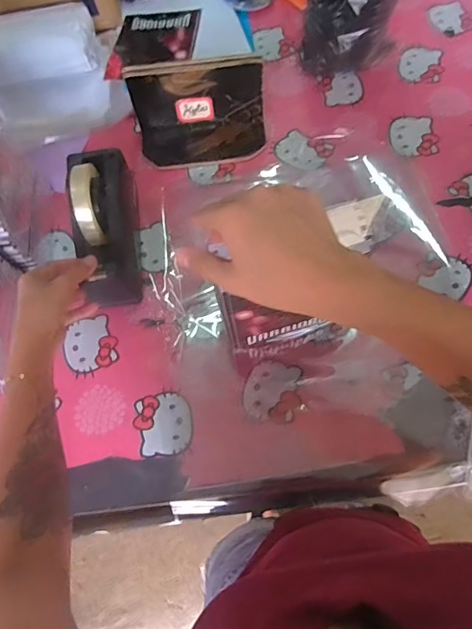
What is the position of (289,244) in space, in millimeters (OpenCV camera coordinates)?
(35, -46, 305)

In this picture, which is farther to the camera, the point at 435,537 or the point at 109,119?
the point at 435,537

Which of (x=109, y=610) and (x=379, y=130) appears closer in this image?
(x=379, y=130)

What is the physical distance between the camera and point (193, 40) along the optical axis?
813 mm

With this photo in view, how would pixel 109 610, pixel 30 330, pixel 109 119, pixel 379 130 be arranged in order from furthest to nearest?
pixel 109 610 > pixel 109 119 > pixel 379 130 > pixel 30 330

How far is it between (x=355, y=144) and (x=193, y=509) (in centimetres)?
57.8

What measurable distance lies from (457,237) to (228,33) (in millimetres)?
540

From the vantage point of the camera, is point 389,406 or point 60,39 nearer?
point 389,406

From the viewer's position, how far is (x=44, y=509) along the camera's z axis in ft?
1.312

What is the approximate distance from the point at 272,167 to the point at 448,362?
1.638 ft

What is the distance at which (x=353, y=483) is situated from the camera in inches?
23.31

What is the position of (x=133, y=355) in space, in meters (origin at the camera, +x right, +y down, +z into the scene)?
(-0.139, 0.056, 0.629)

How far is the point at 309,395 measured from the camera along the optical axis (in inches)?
23.53

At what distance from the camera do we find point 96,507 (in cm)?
56.3

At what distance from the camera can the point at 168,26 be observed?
2.810 feet

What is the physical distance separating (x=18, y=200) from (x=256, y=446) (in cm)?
45.6

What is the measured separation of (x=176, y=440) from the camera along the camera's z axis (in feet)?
1.909

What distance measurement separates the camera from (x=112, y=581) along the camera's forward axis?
52.91 inches

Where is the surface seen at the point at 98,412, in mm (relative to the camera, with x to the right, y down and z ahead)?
(-179, 128, 602)

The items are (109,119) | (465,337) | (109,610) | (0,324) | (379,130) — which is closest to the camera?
(465,337)

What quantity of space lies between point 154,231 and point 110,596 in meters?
1.153

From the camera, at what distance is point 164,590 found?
132.0 centimetres

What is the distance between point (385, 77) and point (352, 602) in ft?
2.599
